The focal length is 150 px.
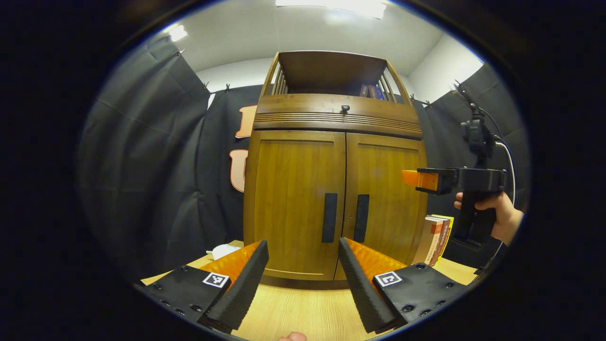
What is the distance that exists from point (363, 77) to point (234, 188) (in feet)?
3.726

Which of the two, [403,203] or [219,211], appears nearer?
[403,203]

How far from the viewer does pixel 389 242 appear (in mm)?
379

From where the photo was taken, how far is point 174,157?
2.233ft

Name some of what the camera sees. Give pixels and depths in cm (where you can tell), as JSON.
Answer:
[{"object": "tabletop", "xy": [303, 312]}, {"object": "shoe cabinet", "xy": [336, 189], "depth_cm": 40.8}]

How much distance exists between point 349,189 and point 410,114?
382 millimetres

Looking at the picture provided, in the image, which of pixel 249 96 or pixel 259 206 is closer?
pixel 259 206

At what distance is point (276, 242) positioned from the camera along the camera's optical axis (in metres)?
0.407

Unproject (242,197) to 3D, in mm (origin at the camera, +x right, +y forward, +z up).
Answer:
(-381, 907, -179)

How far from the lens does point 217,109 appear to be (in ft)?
3.183

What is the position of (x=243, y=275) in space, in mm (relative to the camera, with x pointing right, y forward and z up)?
(-40, 75, -80)

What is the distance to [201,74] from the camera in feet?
3.505

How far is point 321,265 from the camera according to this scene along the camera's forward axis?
0.385 m

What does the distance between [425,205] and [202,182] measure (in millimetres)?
1187

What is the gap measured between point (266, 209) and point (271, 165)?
0.147 m

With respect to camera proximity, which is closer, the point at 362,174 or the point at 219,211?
the point at 362,174

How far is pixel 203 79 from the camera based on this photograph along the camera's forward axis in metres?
1.060

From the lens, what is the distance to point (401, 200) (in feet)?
1.282
